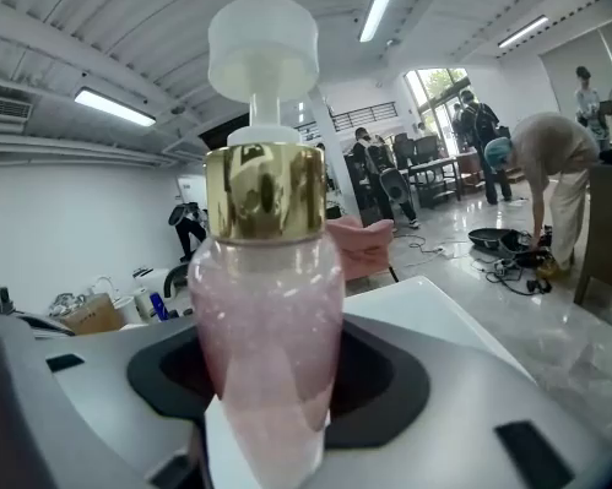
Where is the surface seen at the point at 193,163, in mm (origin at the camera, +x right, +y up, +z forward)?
(-3298, 2340, 4487)

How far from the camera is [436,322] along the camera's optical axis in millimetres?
491

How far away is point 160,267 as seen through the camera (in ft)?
9.717

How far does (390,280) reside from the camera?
5.342 ft

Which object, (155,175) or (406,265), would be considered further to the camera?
(155,175)

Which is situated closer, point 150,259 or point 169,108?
point 169,108

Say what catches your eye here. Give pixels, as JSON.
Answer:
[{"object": "clear pink pump bottle", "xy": [263, 376]}]

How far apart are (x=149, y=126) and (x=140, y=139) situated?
0.439 meters

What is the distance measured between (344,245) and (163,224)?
3.917 metres

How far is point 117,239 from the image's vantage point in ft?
6.880

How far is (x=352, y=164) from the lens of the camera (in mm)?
3026

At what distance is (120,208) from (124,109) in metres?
1.837

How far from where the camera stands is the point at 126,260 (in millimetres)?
2235

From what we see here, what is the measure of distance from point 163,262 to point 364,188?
13.603 feet

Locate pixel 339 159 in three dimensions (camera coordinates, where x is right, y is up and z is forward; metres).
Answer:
(0.572, 1.382, 2.858)

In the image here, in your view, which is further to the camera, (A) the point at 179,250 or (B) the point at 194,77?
(A) the point at 179,250

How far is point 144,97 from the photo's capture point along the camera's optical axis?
1.425m

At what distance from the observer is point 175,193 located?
3810 millimetres
